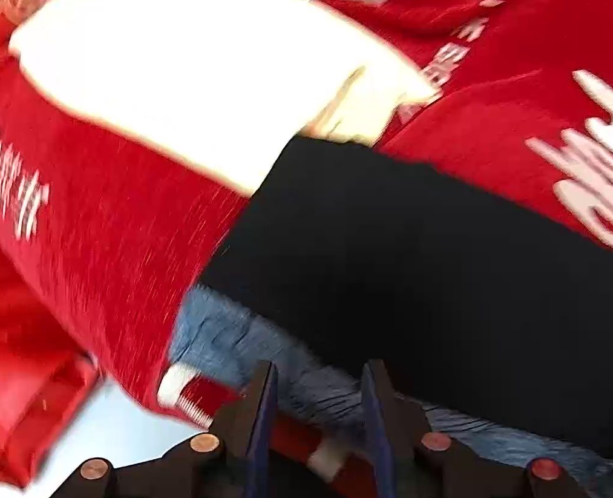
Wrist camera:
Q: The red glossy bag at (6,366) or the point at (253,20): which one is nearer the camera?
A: Should be the point at (253,20).
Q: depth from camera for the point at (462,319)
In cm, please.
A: Depth: 18.3 centimetres.
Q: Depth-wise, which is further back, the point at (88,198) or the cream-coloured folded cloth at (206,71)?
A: It's the cream-coloured folded cloth at (206,71).
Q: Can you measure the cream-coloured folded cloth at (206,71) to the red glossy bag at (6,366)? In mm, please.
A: Close to 560 millimetres.
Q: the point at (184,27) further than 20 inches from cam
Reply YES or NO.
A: NO.
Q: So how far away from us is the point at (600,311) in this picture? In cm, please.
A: Roughly 18.1 centimetres from the viewpoint.
